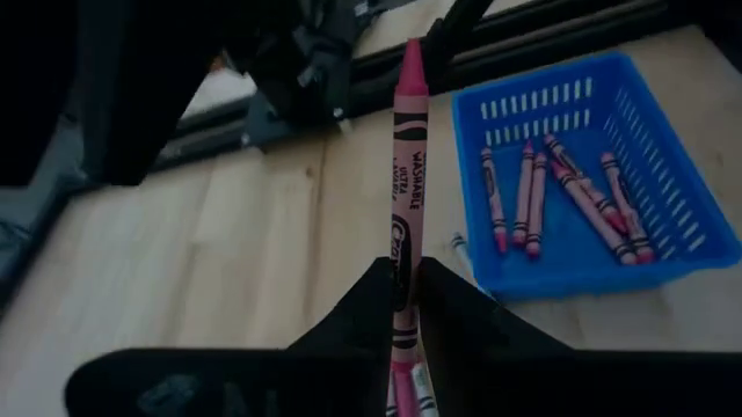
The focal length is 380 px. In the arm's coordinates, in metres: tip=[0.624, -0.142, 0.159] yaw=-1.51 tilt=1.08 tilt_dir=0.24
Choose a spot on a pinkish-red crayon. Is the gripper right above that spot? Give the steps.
Pinkish-red crayon: pixel (406, 152)
Where the gripper would land: (408, 277)
Error right in the picture ≈ 0.009 m
Error up in the picture ≈ 0.014 m
Picture right, in the arm's axes = (cos(yaw), sin(yaw)) = (cos(-1.51), sin(-1.51)) = (0.061, -0.998)
Picture up, in the arm's axes = (-sin(yaw), cos(yaw)) = (0.998, 0.061)
Move = error right × picture right + error up × picture up = 0.009 × (0.061, -0.998) + 0.014 × (0.998, 0.061) = (0.015, -0.008) m
New position = tip + move = (0.624, -0.142) + (0.015, -0.008) = (0.639, -0.150) m
Length of the move = √(0.015² + (-0.008)²) = 0.017 m
Lined up (within 0.02 m)? 0.017 < 0.02, so yes
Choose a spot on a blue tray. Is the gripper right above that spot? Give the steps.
Blue tray: pixel (678, 163)
Where the gripper would land: (408, 277)
Error right in the picture ≈ 0.127 m
Error up in the picture ≈ 0.085 m
Picture right, in the arm's axes = (cos(yaw), sin(yaw)) = (cos(-1.51), sin(-1.51)) = (0.061, -0.998)
Picture up, in the arm's axes = (-sin(yaw), cos(yaw)) = (0.998, 0.061)
Move = error right × picture right + error up × picture up = 0.127 × (0.061, -0.998) + 0.085 × (0.998, 0.061) = (0.093, -0.122) m
New position = tip + move = (0.624, -0.142) + (0.093, -0.122) = (0.717, -0.264) m
Length of the move = √(0.093² + (-0.122)²) = 0.153 m
Lined up (within 0.02 m)? 0.153 ≥ 0.02, so no
